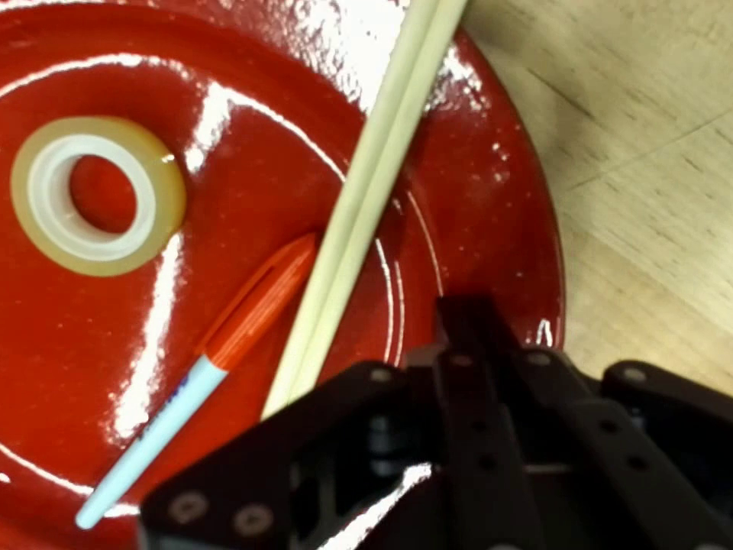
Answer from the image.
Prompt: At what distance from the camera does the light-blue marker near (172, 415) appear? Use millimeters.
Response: About 191 mm.

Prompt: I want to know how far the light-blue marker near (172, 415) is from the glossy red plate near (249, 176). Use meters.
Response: Approximately 0.086 m.

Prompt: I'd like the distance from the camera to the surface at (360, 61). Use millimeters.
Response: Estimated at 151 mm.

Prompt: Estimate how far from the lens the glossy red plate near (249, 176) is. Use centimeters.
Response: It's about 17.2 cm away.

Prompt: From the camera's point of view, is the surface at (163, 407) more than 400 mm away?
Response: no

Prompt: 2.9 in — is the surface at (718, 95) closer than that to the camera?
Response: no

